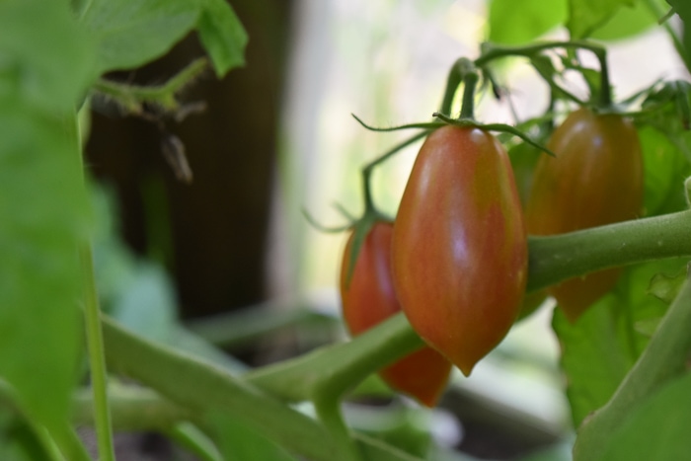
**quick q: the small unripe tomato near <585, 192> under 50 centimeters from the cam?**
Yes

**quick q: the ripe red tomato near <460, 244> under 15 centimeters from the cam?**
No

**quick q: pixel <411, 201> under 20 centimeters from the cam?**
No

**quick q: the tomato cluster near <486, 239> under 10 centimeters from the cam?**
No

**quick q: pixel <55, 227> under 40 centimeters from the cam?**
Yes

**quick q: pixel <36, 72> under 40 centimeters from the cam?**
Yes

